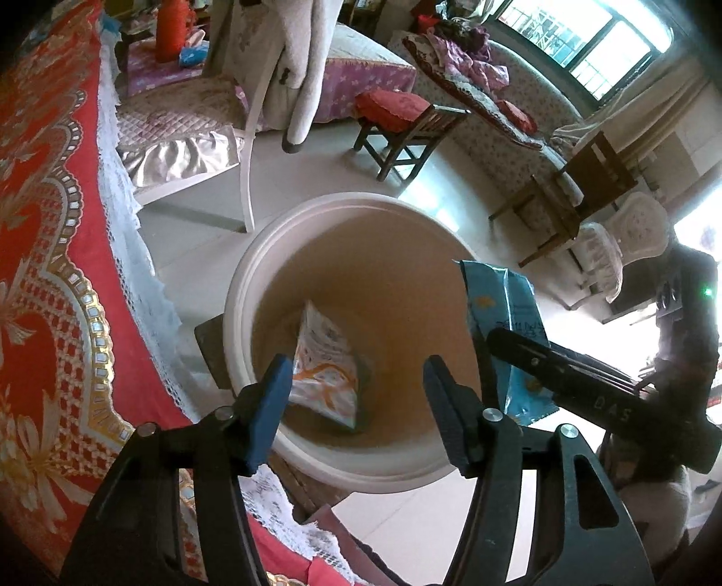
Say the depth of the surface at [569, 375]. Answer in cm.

Approx. 9.9 cm.

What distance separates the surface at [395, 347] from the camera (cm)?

Approx. 42.7 cm.

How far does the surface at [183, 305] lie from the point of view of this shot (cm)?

Approx. 78.5 cm.

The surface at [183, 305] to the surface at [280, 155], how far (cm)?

Approx. 79.8 cm.

